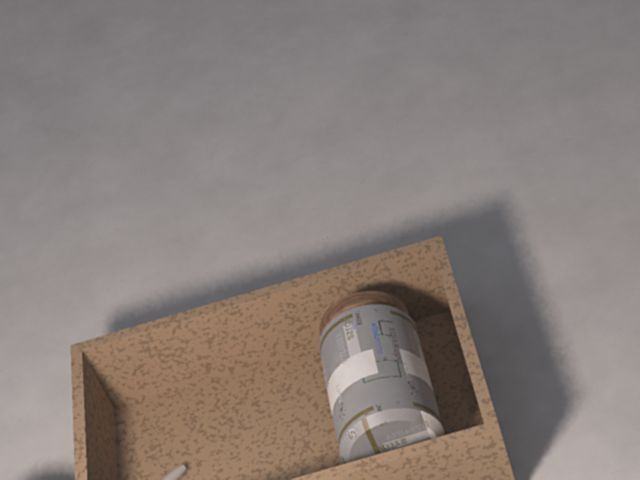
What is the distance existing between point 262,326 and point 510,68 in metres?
0.38

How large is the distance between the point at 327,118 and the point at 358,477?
0.48 meters

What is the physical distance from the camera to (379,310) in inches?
46.11

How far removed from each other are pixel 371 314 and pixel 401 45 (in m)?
0.43

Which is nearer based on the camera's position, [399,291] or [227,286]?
[399,291]

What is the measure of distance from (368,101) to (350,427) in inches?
17.79

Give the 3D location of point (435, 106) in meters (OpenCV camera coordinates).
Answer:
(0.105, -0.122, 1.443)

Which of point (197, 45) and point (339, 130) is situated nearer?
point (339, 130)

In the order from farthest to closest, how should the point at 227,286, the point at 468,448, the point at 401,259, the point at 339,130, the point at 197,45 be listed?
the point at 197,45
the point at 339,130
the point at 227,286
the point at 401,259
the point at 468,448

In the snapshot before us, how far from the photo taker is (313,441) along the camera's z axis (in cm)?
119.3

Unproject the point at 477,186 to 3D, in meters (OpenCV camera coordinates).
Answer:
(0.134, -0.046, 1.352)

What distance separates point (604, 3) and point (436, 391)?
478 millimetres

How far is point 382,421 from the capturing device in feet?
3.60

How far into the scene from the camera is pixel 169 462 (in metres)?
1.22

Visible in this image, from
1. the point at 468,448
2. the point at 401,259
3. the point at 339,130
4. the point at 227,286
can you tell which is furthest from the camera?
the point at 339,130

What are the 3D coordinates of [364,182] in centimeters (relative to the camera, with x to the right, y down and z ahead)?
(3.9, -5.1, 139.4)

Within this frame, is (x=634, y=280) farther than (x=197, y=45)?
No

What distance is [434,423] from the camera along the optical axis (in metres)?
1.11

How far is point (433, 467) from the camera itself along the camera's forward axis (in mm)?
1078

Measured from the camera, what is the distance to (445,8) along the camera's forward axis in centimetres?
154.6

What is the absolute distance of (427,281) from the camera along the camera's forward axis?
4.030ft

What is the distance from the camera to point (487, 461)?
42.60 inches

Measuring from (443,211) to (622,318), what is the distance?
203 millimetres
